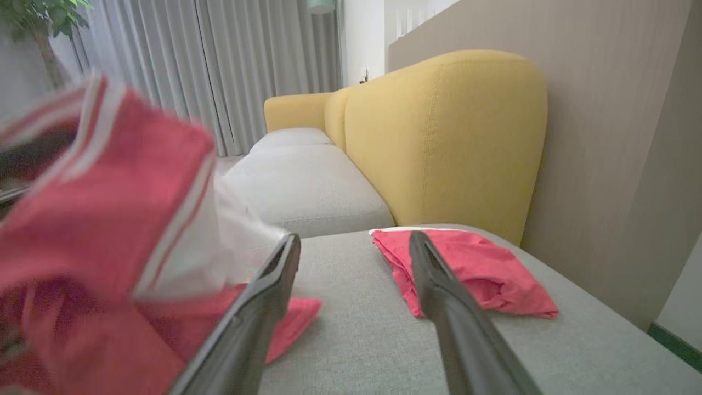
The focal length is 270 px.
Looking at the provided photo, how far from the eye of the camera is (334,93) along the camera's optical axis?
218.2 centimetres

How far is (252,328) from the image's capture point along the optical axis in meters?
0.069

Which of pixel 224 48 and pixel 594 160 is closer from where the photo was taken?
pixel 594 160

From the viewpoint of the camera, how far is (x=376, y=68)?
185.9cm

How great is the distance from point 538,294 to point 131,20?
14.080 feet

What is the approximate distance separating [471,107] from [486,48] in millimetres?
421

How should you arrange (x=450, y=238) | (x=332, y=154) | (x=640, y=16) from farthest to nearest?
(x=332, y=154) > (x=640, y=16) > (x=450, y=238)

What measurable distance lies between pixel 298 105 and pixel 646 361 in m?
2.945

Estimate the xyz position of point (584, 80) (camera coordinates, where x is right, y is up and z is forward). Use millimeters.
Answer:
(467, 277, 519)

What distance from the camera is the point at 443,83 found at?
535 millimetres

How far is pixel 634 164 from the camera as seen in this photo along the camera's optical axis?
0.452m

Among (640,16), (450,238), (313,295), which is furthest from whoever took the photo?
(640,16)

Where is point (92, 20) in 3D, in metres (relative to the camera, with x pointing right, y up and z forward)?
(-2.810, 2.163, 2.748)

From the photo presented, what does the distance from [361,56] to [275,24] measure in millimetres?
1597

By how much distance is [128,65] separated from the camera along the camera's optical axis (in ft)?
9.769

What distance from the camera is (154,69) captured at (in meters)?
3.046

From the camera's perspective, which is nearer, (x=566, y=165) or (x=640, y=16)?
(x=640, y=16)

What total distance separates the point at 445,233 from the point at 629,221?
1.316ft

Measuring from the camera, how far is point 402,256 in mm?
312

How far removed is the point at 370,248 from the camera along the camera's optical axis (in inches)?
16.41

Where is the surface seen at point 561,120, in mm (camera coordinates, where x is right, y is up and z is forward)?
(464, 218, 583)

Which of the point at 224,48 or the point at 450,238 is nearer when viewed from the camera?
the point at 450,238

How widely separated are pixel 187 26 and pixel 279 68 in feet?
3.497
